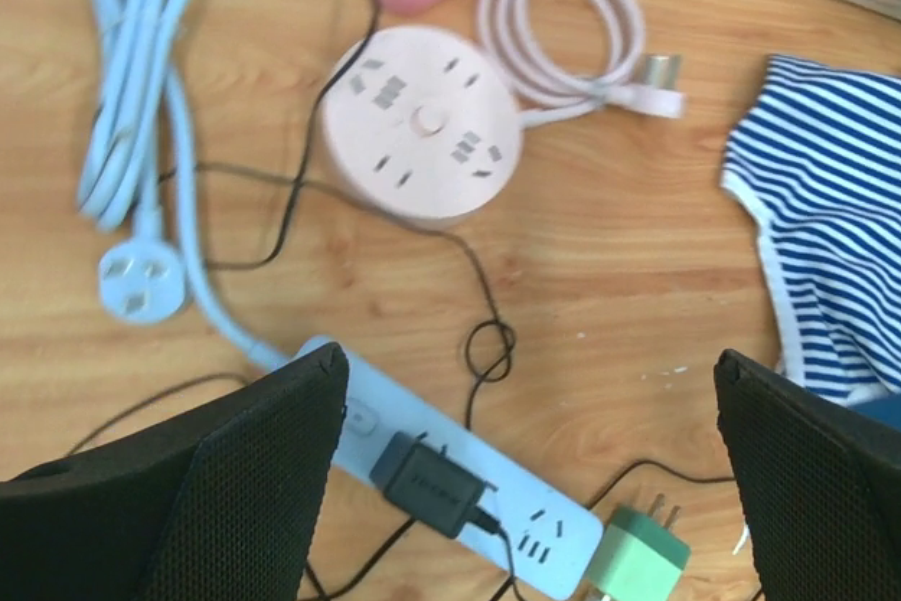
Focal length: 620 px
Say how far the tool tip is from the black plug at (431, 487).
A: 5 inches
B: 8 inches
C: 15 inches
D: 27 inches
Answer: A
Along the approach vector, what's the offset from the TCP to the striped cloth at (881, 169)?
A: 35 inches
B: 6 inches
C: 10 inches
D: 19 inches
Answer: C
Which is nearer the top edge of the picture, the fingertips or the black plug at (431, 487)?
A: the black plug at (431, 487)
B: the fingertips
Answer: B
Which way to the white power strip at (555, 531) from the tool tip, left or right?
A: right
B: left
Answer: A
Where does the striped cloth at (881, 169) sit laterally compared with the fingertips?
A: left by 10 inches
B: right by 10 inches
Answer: B
